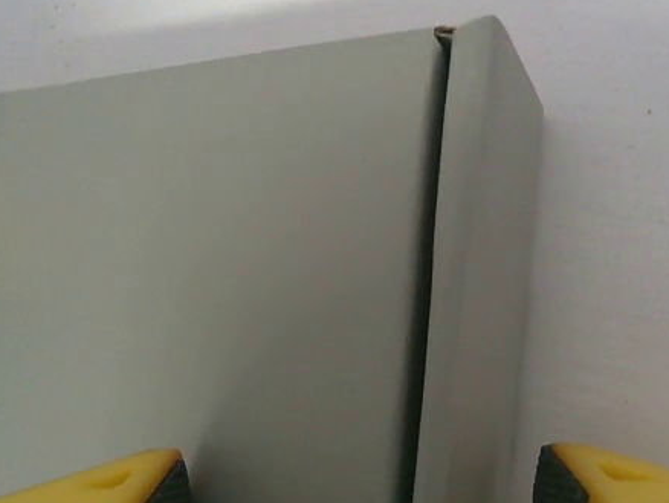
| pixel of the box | 176,295 |
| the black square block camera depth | Not in view. |
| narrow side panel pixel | 480,265 |
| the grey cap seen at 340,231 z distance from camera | Grey cap not found. |
